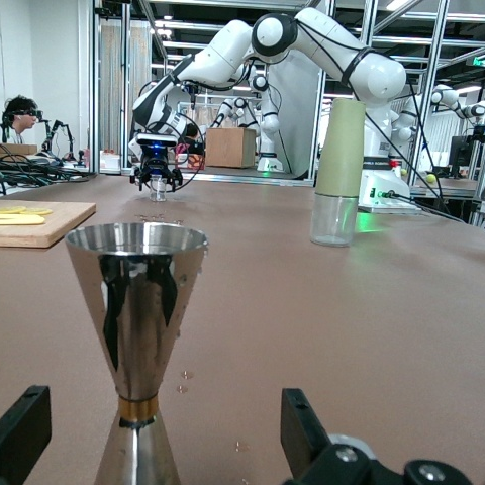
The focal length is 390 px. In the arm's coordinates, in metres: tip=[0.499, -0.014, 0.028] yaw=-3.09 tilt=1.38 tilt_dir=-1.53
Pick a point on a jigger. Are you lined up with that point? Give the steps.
Jigger: at (138, 270)
Where the gripper would land if lowered vertically: (168, 394)
Error right in the picture: about -0.007 m
Error up in the picture: about -0.036 m, after correcting for the viewing angle (in raw pixels, the point is above the landing spot)
Picture right, in the arm's axes = (cos(yaw), sin(yaw)) = (cos(-3.09), sin(-3.09)) = (-0.999, -0.052)
Picture up, in the arm's axes = (-sin(yaw), cos(yaw)) = (0.052, -0.999)
Move = error right * picture right + error up * picture up = -0.007 * (-0.999, -0.052) + (-0.036) * (0.052, -0.999) = (0.005, 0.036) m
Target = tip + move = (0.499, -0.014) + (0.005, 0.036) = (0.504, 0.022) m
Distance to move = sqrt(0.005^2 + 0.036^2) = 0.036 m
Lined up (within 0.02 m)? 0.036 >= 0.02, so no
